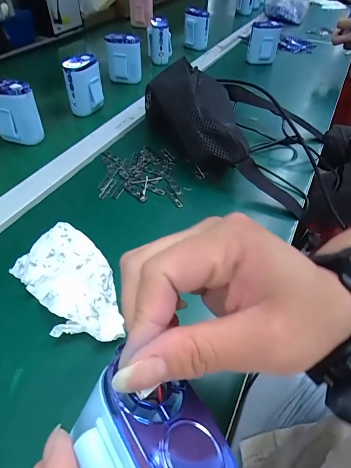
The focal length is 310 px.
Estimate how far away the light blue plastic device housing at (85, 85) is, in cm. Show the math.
Endpoints: (77, 55), (89, 115)
Real size ≈ 10.7 cm
Size in the image = √((89 - 77)² + (115 - 55)²) = 61 px
Distance from the camera = focal length × real size / size in the image = 310 × 10.7 / 61 = 54.4 cm
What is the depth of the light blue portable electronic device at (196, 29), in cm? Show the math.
Endpoints: (197, 8), (195, 50)
Real size ≈ 11.1 cm
Size in the image = √((197 - 195)² + (50 - 8)²) = 42 px
Distance from the camera = focal length × real size / size in the image = 310 × 11.1 / 42 = 81.9 cm
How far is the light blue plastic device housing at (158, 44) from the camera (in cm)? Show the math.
Endpoints: (158, 15), (160, 66)
Real size ≈ 11.9 cm
Size in the image = √((160 - 158)² + (66 - 15)²) = 51 px
Distance from the camera = focal length × real size / size in the image = 310 × 11.9 / 51 = 72.3 cm
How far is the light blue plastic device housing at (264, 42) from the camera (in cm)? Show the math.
Endpoints: (268, 20), (259, 64)
Real size ≈ 10.8 cm
Size in the image = √((268 - 259)² + (64 - 20)²) = 45 px
Distance from the camera = focal length × real size / size in the image = 310 × 10.8 / 45 = 74.4 cm
